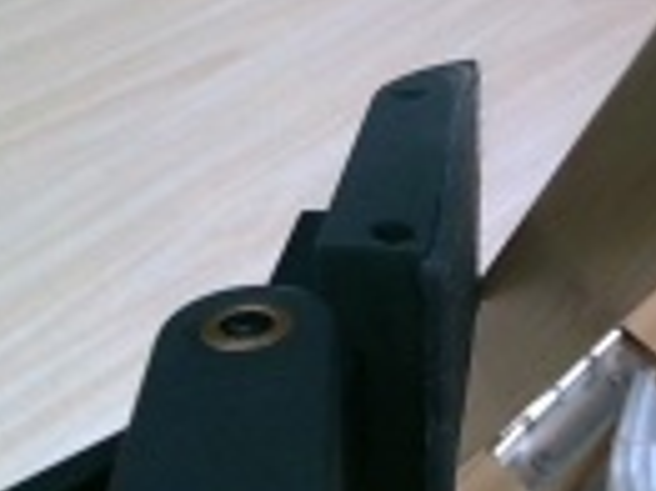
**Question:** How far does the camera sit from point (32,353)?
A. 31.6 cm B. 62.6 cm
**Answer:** A

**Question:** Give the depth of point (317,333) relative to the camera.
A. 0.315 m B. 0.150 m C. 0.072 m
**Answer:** C

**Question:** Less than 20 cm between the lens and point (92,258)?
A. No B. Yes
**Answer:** A

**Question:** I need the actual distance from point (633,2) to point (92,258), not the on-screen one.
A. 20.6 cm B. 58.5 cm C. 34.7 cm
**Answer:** A

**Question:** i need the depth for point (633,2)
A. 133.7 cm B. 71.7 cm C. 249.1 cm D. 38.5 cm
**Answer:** D

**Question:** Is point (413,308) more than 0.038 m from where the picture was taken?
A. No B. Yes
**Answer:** B

